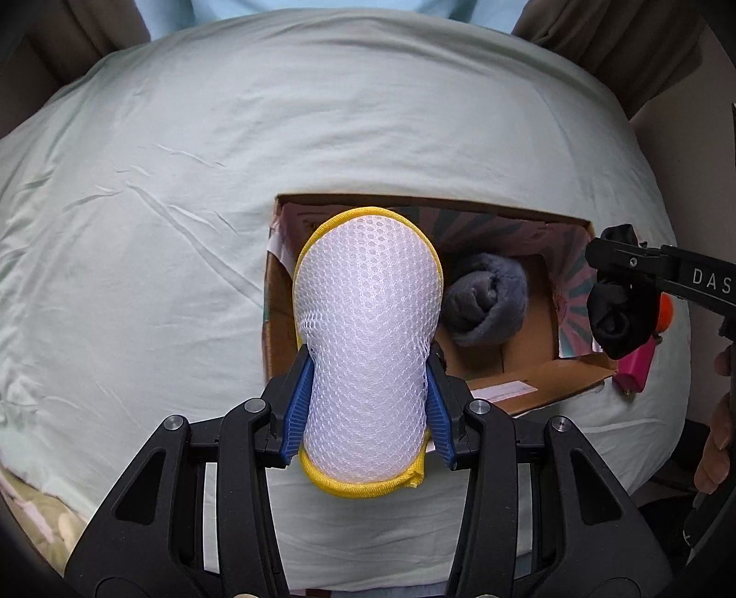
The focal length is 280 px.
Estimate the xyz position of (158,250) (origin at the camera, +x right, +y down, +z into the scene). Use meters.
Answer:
(-0.223, -0.045, 0.242)

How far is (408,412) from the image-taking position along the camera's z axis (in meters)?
0.090

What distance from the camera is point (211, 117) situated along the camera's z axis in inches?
11.84

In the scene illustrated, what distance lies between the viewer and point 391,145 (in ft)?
1.017

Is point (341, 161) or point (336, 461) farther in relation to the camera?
point (341, 161)

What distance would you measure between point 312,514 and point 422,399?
0.660ft

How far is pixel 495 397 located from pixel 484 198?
0.227 metres

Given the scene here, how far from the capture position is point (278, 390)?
0.276 feet

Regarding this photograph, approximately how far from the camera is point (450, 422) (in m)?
0.072

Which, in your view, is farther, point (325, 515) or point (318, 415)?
point (325, 515)

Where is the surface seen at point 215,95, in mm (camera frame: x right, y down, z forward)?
(-235, -305, 316)

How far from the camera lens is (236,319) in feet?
0.776

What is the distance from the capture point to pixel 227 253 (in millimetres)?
250

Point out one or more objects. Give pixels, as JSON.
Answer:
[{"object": "rolled grey sock", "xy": [488, 299]}, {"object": "white mesh sponge", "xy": [368, 331]}, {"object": "open cardboard box", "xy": [529, 386]}, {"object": "pink case", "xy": [637, 368]}, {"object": "orange pompom", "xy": [666, 313]}]

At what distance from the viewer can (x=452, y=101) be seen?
14.00 inches

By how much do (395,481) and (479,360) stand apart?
0.195 meters

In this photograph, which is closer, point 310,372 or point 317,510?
point 310,372

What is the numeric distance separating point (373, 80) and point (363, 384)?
0.439 m
